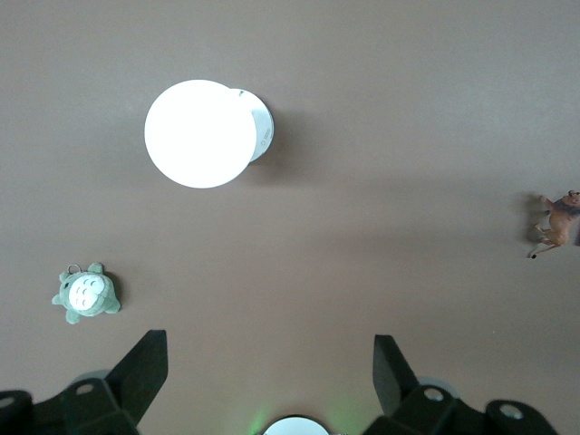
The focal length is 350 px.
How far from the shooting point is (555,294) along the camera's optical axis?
64.3 centimetres

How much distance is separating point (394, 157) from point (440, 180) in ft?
0.298

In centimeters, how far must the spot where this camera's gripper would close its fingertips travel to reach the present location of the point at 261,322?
51.9

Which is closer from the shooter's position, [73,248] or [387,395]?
[387,395]

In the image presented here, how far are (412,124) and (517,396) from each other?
1.890 feet

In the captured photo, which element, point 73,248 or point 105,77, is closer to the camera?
point 105,77

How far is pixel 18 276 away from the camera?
2.146 feet

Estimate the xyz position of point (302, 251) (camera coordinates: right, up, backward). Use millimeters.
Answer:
(17, -54, -632)

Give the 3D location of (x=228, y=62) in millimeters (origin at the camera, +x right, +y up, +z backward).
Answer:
(-103, 256, -562)

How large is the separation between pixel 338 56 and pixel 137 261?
499 millimetres

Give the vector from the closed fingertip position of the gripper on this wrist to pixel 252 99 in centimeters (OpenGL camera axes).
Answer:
(-5.2, 25.2, -37.9)

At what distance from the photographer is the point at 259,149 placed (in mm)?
557

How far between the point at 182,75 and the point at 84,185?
0.848ft

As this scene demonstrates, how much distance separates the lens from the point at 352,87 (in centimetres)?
56.8

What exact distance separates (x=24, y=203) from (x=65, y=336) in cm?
26.7

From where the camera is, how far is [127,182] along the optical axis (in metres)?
0.610

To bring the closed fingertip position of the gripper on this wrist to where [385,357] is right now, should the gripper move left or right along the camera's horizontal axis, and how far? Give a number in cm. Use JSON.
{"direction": "right", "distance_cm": 4.5}

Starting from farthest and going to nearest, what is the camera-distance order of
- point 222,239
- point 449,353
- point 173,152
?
1. point 449,353
2. point 222,239
3. point 173,152

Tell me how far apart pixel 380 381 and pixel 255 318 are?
0.548m

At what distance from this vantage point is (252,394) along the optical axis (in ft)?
2.303

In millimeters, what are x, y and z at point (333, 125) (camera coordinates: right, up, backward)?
(67, 159, -582)

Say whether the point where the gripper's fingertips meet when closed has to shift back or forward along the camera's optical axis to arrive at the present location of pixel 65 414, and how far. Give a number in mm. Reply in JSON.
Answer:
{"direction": "back", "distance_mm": 69}

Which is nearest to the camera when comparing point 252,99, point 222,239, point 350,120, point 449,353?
point 252,99

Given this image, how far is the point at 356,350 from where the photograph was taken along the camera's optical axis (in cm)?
67.4

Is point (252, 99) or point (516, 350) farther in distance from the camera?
point (516, 350)

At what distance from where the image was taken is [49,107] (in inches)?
22.94

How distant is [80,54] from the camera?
1.849 ft
